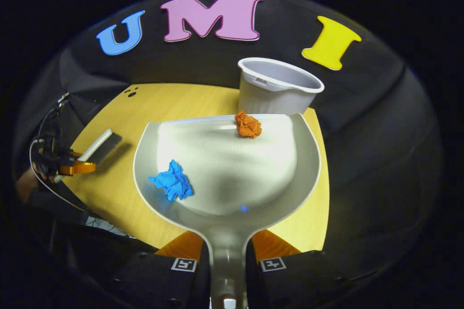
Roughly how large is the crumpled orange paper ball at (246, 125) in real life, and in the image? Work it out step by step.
True span ~ 3.8 cm
Edge pixels: (234, 119), (260, 134)
Span in the image = sqrt((260 - 234)**2 + (134 - 119)**2) = 30 px
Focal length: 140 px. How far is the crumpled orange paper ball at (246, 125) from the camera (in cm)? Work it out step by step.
Depth = focal length * true span / span in the image = 140 * 3.8 / 30 = 17.7 cm
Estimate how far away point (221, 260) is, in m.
0.078
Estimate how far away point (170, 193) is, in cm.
14.7
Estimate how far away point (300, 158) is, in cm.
14.6
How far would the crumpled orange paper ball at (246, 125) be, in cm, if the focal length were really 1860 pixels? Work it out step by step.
Depth = focal length * true span / span in the image = 1860 * 3.8 / 30 = 235.6 cm
